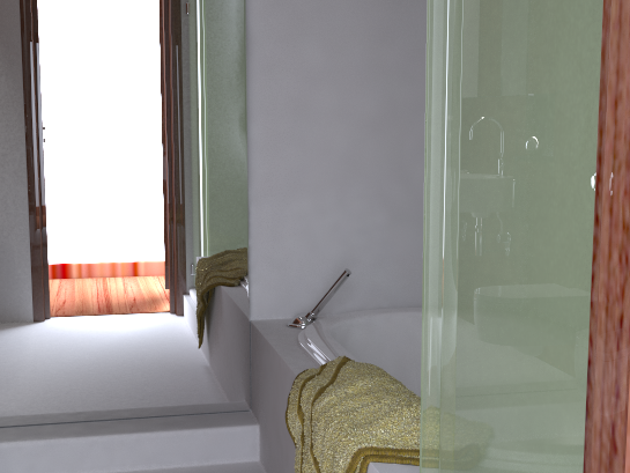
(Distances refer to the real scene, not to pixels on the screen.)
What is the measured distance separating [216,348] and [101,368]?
394mm

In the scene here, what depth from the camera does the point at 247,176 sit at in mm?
3516

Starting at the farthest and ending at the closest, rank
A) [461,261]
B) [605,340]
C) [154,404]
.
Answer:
1. [154,404]
2. [461,261]
3. [605,340]

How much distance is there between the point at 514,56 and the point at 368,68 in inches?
83.4

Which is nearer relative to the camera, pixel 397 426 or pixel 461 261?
pixel 461 261

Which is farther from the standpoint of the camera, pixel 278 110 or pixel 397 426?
pixel 278 110

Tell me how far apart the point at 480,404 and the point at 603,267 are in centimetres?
71

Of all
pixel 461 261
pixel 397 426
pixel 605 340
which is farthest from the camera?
pixel 397 426

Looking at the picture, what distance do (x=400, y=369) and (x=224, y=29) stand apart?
129 cm

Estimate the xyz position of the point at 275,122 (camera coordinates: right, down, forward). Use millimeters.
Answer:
(-133, -391, 3537)

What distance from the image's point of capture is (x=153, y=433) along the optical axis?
11.1 feet

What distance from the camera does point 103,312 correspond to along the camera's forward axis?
346cm

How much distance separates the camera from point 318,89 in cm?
356

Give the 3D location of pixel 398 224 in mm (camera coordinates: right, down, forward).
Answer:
(299, -41, 3676)

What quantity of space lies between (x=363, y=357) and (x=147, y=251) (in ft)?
2.67

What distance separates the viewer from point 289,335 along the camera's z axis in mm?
3333

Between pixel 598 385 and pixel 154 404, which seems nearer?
pixel 598 385

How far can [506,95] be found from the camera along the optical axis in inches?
60.1

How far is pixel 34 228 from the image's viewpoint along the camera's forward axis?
338cm

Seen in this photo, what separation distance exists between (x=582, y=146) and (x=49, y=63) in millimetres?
2397

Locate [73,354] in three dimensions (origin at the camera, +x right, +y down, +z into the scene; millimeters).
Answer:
(-808, 396, 3450)

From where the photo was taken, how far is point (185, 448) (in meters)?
3.41

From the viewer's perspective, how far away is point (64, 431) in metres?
3.39
